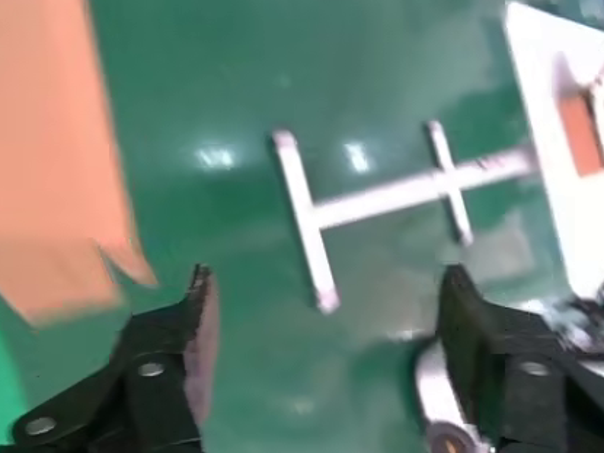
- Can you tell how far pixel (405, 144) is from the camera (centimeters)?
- 232.1 centimeters
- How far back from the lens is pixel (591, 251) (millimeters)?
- 1389 millimeters
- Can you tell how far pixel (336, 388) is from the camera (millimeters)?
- 1866 millimeters
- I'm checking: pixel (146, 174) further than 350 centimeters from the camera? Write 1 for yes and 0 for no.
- 0
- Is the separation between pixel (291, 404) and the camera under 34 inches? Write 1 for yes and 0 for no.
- 0
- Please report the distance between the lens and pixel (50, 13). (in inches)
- 18.2 inches
